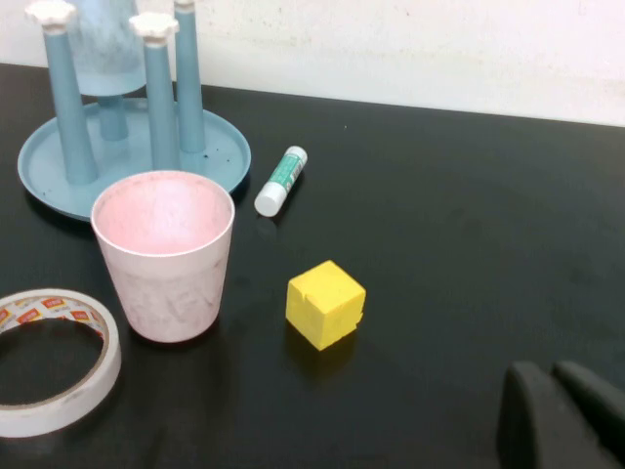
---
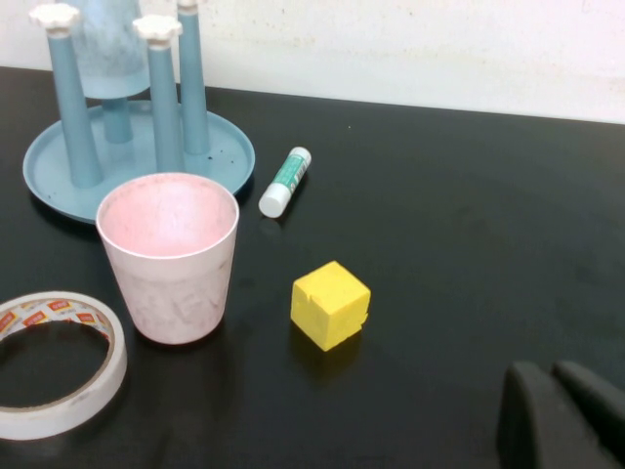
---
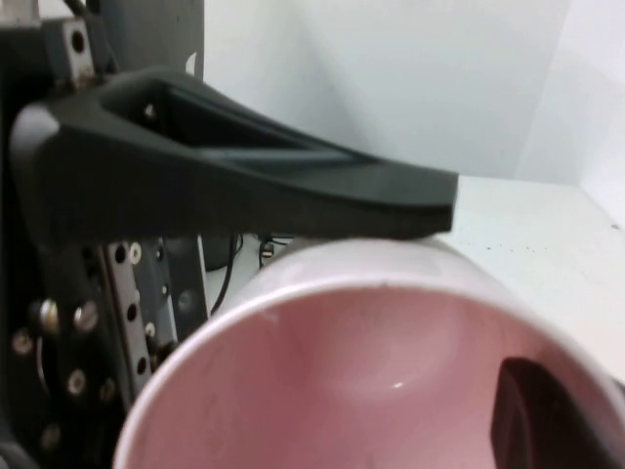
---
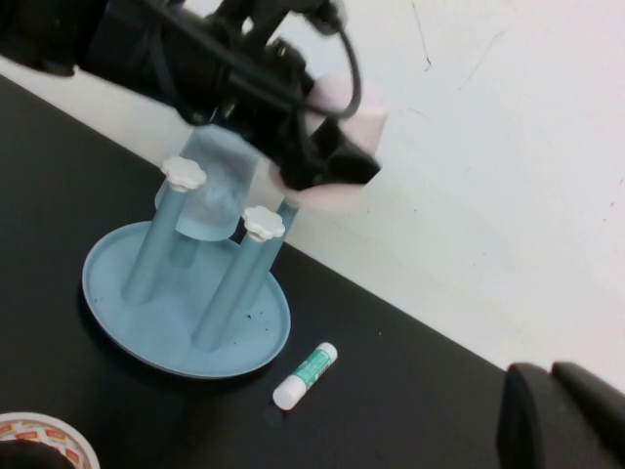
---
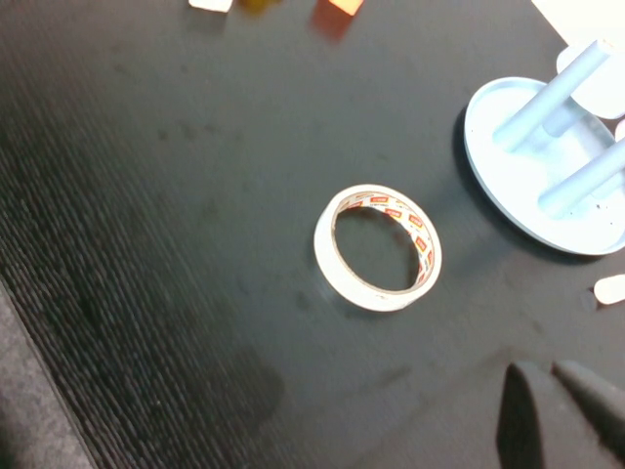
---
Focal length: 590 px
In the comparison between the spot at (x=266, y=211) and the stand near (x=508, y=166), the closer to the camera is the spot at (x=266, y=211).
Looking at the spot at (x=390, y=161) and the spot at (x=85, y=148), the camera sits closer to the spot at (x=85, y=148).
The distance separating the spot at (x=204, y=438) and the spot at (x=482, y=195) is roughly 11 inches.
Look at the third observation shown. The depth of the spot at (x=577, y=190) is 42 inches.
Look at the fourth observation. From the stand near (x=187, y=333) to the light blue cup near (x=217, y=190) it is 5 inches.
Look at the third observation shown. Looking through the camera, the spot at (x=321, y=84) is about 46 inches away.
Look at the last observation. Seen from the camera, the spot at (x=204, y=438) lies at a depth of 12 inches.
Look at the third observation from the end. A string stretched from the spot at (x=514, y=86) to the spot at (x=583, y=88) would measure 5 inches.
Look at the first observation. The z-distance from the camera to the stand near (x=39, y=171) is 18 inches.
